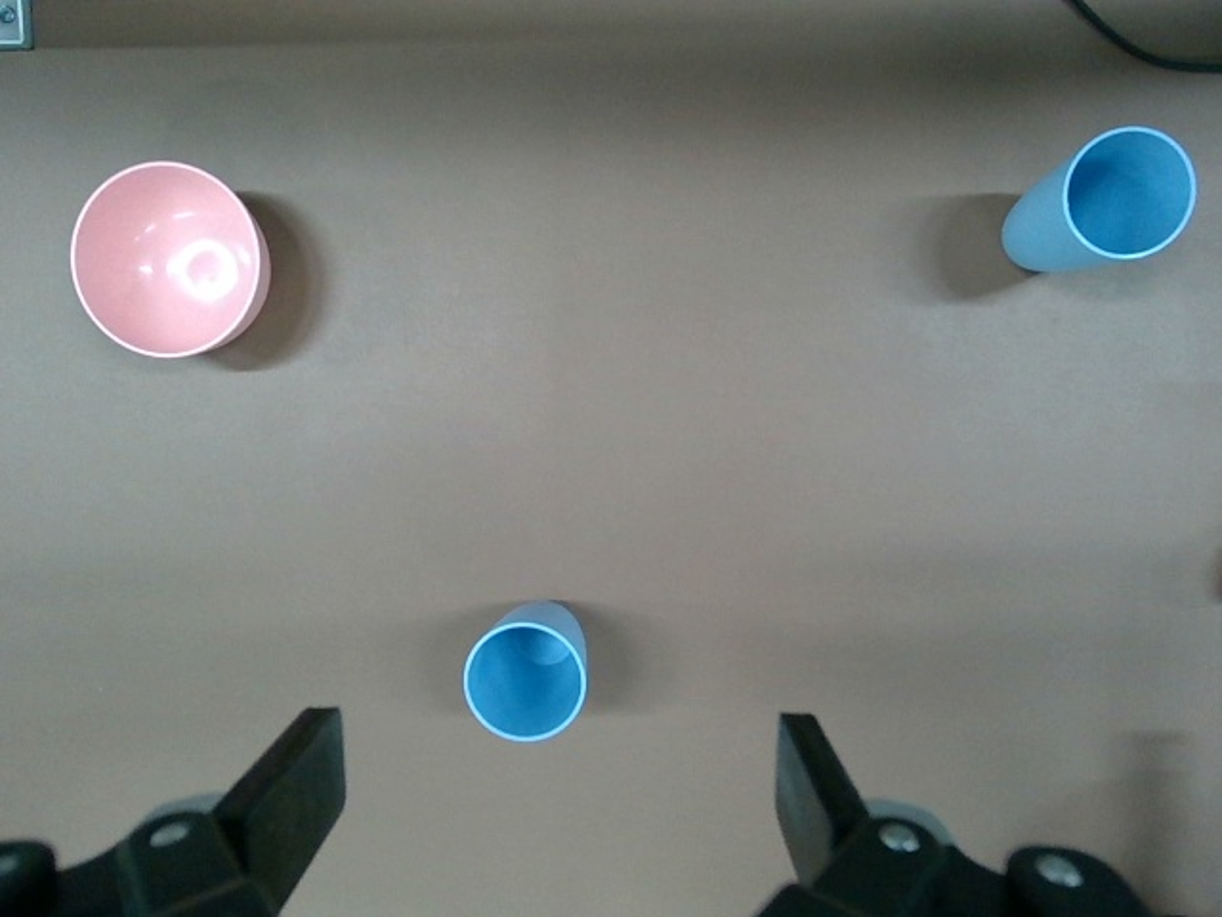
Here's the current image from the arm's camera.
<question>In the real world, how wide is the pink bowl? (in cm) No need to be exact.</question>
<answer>14</answer>
